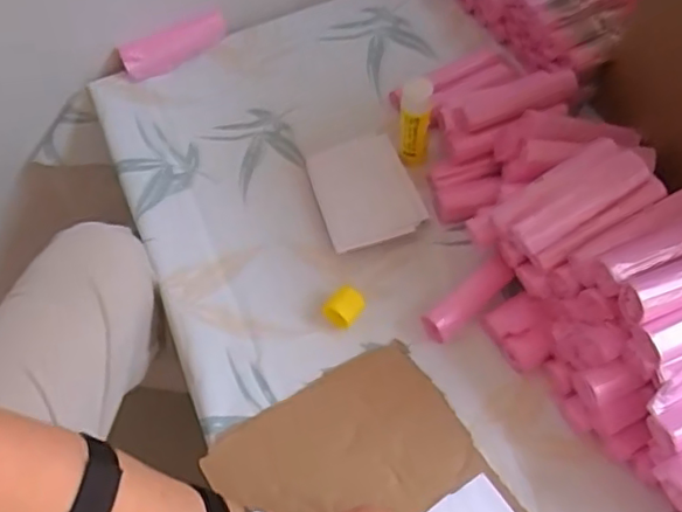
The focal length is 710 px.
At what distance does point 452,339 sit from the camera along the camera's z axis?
2.030 ft

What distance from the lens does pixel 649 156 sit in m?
0.665

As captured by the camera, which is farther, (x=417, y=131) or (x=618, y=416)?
(x=417, y=131)

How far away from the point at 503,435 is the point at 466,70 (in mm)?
380

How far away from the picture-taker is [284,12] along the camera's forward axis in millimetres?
826

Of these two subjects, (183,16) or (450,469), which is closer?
(450,469)

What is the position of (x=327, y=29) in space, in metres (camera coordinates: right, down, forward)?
(-0.015, -0.255, 0.801)

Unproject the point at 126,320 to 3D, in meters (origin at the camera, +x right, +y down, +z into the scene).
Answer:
(-0.191, 0.058, 0.630)

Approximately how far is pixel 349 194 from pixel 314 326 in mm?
140

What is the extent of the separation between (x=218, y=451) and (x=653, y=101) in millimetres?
520

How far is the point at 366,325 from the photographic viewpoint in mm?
635

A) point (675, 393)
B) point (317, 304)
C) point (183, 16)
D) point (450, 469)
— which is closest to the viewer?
point (675, 393)

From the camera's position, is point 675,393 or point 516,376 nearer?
point 675,393

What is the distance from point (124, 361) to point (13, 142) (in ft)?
1.088

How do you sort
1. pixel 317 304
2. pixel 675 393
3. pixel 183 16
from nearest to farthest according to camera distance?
pixel 675 393, pixel 317 304, pixel 183 16

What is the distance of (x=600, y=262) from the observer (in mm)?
535

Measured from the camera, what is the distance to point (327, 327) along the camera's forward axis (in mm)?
636

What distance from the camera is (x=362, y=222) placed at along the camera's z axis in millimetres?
680

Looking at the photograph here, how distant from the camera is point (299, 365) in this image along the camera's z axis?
0.622m

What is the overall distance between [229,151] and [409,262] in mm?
226

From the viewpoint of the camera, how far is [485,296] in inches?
24.94

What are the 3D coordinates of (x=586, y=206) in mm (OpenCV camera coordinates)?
(200, -40, 579)

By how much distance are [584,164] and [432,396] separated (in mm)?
234
